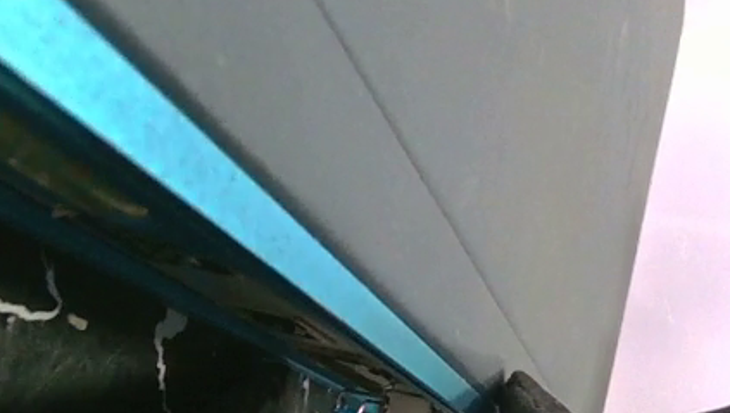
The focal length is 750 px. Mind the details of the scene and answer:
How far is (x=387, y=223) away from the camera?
8.1cm

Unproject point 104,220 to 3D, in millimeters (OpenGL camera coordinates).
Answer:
(-22, -1, -63)

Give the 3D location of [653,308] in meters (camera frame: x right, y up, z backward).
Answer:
(0.313, -0.110, -0.785)

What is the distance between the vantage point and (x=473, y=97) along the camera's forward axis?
0.103m

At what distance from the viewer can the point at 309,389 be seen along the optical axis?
0.542 feet

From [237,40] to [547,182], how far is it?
0.115m

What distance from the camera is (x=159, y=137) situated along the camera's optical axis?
47 millimetres

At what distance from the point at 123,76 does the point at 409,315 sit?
0.182 ft

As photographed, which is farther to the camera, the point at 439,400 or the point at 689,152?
the point at 689,152

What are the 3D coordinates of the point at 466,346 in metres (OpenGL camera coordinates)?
(0.016, -0.022, -0.117)

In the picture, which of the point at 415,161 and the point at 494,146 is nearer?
the point at 415,161

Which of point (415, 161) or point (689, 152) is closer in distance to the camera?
point (415, 161)

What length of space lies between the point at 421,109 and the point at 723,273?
77.9 centimetres

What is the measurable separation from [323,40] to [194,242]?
0.78 inches

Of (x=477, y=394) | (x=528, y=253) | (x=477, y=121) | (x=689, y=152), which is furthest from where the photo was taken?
(x=689, y=152)

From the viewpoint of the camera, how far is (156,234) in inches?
2.54

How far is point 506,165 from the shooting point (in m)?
0.123

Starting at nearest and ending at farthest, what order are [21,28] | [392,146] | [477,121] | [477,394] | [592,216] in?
1. [21,28]
2. [392,146]
3. [477,121]
4. [477,394]
5. [592,216]

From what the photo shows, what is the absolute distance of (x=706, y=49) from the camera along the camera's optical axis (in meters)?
0.820

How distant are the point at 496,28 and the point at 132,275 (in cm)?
6.1

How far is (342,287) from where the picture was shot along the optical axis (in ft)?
0.241

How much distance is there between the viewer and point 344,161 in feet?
0.229
